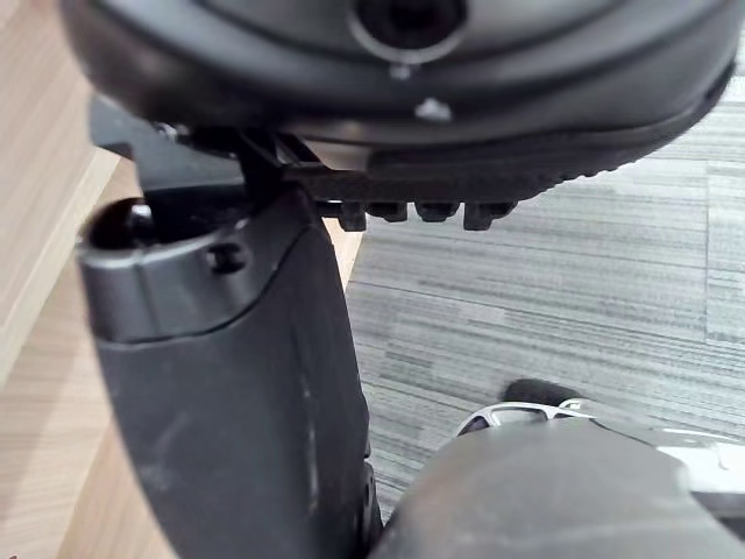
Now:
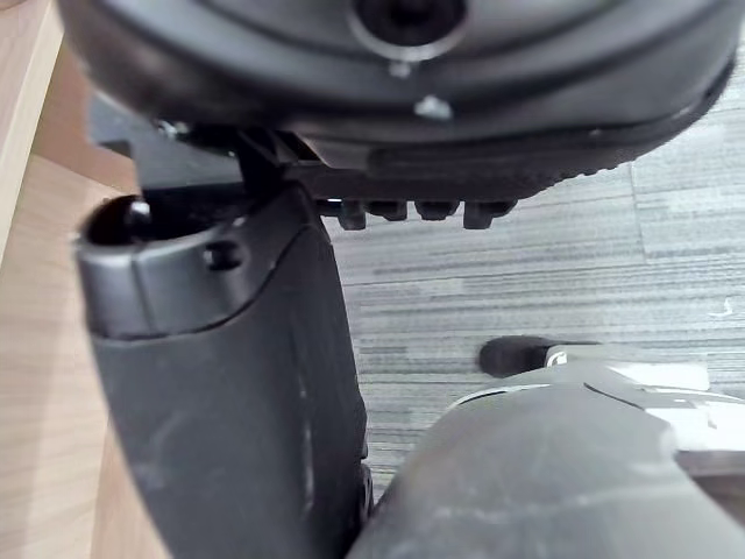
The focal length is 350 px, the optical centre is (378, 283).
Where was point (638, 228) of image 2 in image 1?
[704, 304]
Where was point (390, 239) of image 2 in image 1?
[441, 253]
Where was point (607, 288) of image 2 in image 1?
[657, 357]
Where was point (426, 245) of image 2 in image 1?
[477, 268]
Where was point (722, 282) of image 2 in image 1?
out of view
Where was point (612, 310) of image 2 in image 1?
[658, 381]
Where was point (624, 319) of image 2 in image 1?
[669, 394]
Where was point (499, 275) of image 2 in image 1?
[546, 316]
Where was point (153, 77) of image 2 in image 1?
on the gripper
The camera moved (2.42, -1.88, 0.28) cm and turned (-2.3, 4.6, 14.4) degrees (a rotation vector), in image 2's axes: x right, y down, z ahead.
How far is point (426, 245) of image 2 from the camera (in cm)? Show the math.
In image 1: (477, 268)
Lens distortion: small
Corrected for the turn = (477, 268) rotated by (2.3, -4.6, -14.4) degrees = (439, 234)
Disparity in x = 439 - 426 = 13 px
Pixels from centre = 439 - 378 = 61 px
Depth = (focal length × move right - pixels from centre × move ahead) / disparity = (350 × 2.42 - 61 × 0.28) / 13 = (847 - 17.08) / 13 = 829.92 / 13 = 63.8 cm
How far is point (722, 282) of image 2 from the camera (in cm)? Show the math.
In image 1: out of view, so can't triangulate
Depth ≈ 49.0 cm
